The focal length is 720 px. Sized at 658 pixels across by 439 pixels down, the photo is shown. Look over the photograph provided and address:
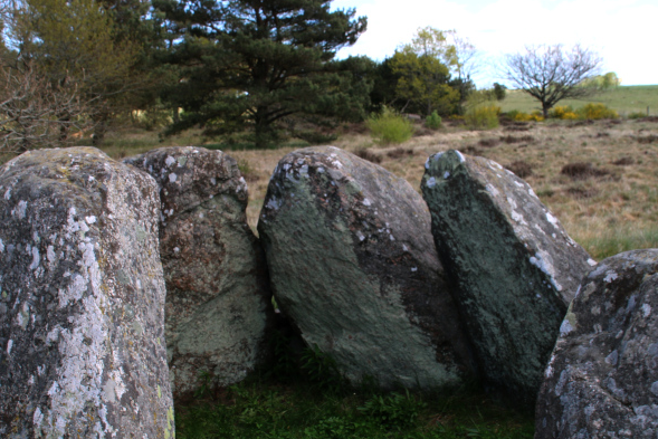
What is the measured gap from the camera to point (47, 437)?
3997mm

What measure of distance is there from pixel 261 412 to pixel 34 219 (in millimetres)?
3077

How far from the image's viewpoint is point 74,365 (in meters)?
4.16

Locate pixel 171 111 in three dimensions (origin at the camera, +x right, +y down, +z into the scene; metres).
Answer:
(-9.62, -6.62, 44.33)

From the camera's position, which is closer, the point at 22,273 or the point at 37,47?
the point at 22,273

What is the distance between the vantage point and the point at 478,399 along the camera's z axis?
22.2 ft

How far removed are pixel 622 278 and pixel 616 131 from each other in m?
37.9

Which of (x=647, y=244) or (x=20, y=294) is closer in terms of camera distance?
(x=20, y=294)

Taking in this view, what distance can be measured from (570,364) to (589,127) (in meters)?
42.0

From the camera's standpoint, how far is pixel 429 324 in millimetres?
6947

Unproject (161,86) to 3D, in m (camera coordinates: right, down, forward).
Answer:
(-8.18, -6.48, 35.44)

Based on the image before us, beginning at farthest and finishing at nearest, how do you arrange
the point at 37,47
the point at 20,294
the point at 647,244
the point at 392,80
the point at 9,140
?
1. the point at 392,80
2. the point at 37,47
3. the point at 9,140
4. the point at 647,244
5. the point at 20,294

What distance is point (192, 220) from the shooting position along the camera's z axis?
280 inches

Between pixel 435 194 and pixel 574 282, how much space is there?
1480mm

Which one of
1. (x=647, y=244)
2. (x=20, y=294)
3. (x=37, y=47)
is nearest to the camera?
(x=20, y=294)

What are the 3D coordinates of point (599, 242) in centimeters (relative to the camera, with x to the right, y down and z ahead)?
(431, 37, 1133)

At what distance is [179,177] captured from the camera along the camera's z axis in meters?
7.07

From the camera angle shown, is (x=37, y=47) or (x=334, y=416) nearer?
(x=334, y=416)

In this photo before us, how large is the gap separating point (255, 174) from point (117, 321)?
18.1m

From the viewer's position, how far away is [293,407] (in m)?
6.92

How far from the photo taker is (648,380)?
4332mm

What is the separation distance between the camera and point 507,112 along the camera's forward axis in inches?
2769

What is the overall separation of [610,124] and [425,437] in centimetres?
4502
